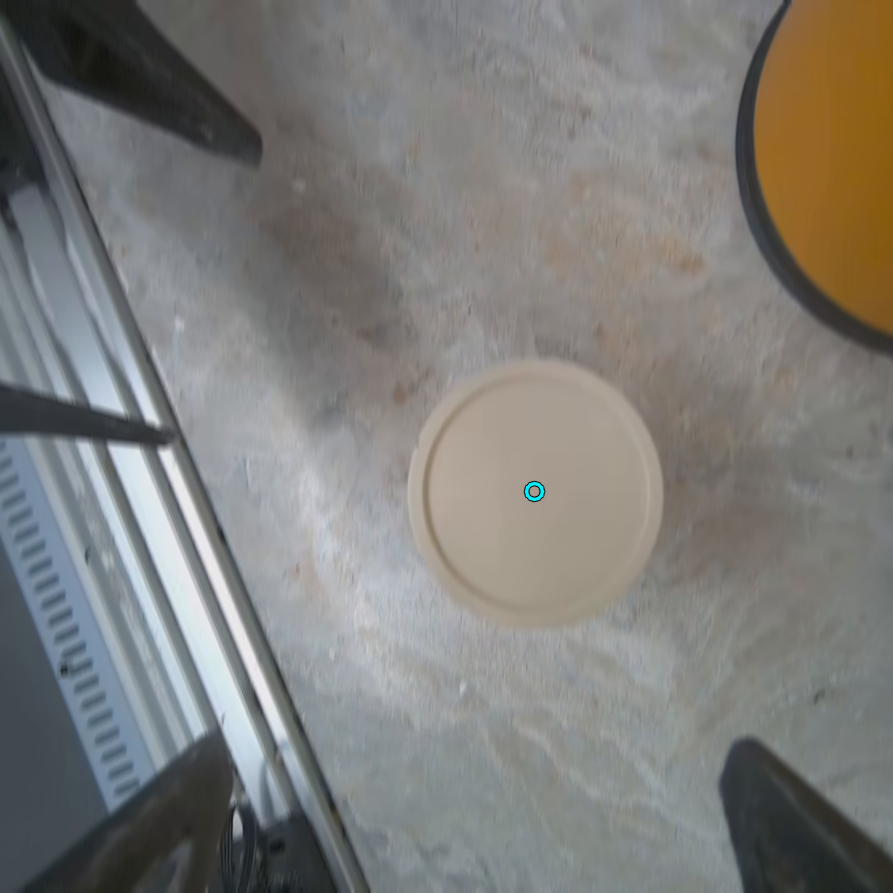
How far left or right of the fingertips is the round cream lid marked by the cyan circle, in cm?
right by 1.7 centimetres
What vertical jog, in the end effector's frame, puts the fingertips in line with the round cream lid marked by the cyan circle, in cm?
up by 1.0 centimetres
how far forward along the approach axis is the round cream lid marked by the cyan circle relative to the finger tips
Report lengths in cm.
7.8 centimetres
